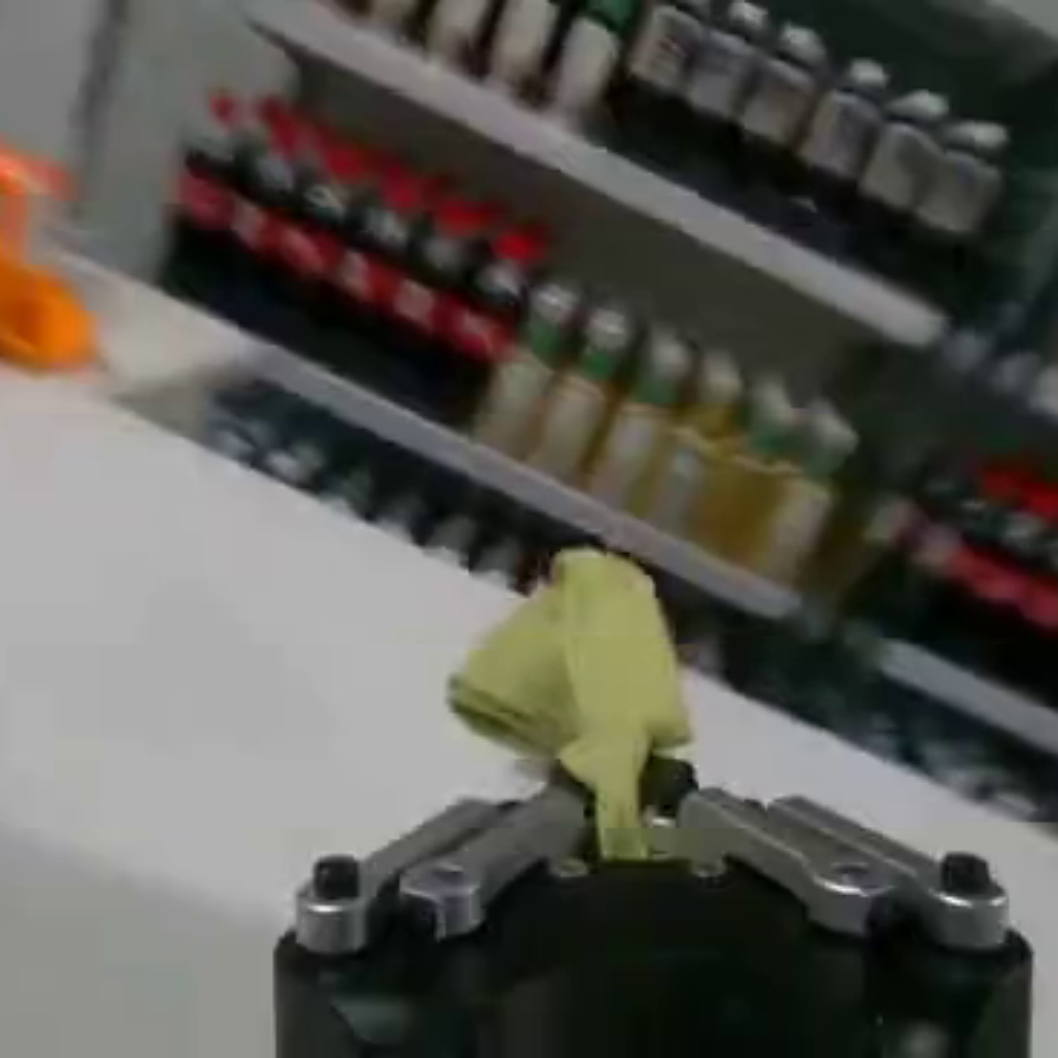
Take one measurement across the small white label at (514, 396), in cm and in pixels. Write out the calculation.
Physical size ≈ 11.2 cm
Edge pixels: (496, 445), (530, 357)
Size in pixels = √((530 − 496)² + (445 − 357)²) = 94 px
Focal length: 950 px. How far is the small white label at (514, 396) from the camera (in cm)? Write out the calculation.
Depth = focal length × physical size ÷ size in pixels = 950 × 11.2 ÷ 94 = 113.2 cm
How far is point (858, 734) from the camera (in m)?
1.280
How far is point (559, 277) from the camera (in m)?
1.238
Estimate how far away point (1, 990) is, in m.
0.252
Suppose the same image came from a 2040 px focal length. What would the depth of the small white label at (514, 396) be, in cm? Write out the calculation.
Depth = focal length × physical size ÷ size in pixels = 2040 × 11.2 ÷ 94 = 243.1 cm
